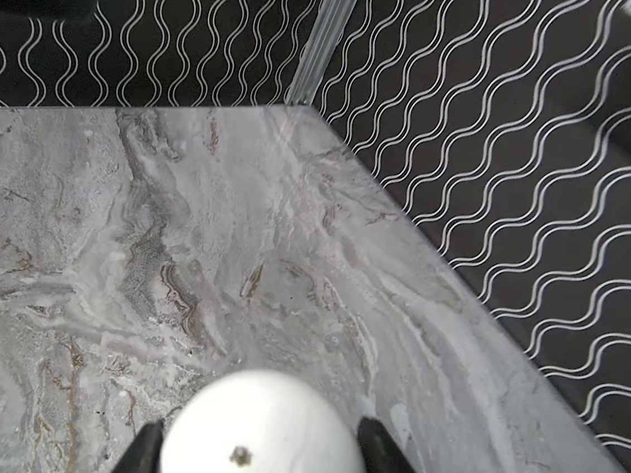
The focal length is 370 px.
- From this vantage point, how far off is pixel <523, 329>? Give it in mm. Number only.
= 547
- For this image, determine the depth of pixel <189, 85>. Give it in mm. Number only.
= 586
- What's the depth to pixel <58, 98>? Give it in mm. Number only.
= 471
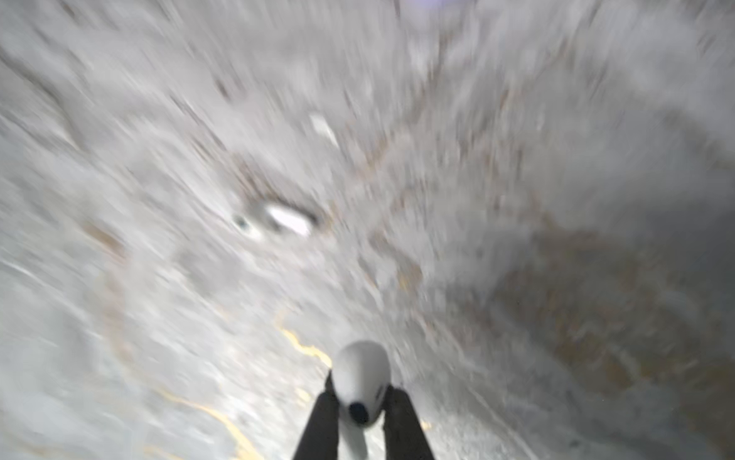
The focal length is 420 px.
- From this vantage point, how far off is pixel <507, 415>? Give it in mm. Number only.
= 157
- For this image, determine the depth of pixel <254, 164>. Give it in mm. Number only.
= 184
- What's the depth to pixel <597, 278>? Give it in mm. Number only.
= 151
